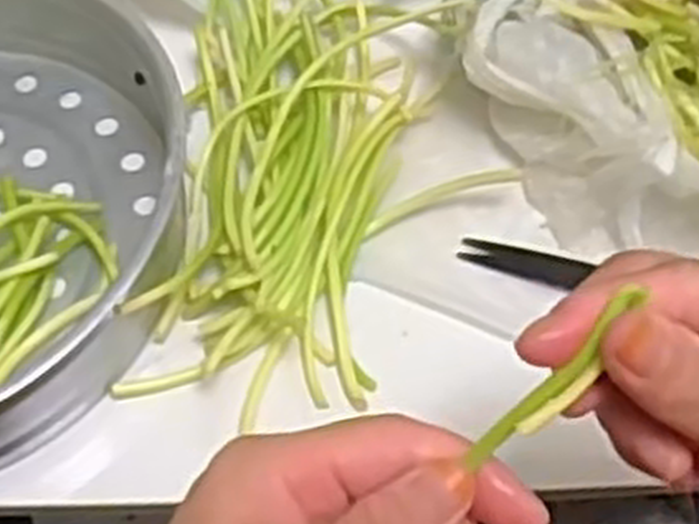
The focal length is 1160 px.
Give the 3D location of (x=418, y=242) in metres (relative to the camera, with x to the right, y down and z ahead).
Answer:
(0.031, -0.009, 0.521)

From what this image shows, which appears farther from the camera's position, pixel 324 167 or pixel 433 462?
pixel 324 167

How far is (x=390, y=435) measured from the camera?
30.2cm

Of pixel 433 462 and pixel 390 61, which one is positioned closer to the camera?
pixel 433 462

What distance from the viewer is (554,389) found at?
0.940ft

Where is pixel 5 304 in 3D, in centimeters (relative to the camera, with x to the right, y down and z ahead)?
(-14.8, 1.8, 49.5)

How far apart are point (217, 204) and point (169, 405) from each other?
0.093m

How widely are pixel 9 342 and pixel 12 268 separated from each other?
3.4 cm

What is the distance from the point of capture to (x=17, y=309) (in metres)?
0.499

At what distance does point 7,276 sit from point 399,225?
0.174 metres

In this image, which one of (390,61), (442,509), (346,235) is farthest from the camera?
(390,61)

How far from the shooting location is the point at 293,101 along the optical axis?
0.532 metres

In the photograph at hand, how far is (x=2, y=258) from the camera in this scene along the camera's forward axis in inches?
20.20

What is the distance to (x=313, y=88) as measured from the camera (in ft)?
1.758

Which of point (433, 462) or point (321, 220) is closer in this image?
point (433, 462)

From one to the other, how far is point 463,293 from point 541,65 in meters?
0.104

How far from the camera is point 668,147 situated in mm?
473

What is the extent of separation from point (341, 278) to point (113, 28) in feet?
0.517

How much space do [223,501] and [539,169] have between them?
0.281 m

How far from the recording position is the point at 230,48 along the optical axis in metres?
0.562

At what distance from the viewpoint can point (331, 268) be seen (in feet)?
1.640

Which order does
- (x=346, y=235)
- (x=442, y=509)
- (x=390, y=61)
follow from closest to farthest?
(x=442, y=509) → (x=346, y=235) → (x=390, y=61)

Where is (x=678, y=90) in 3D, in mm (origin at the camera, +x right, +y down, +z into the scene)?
(142, -75, 502)
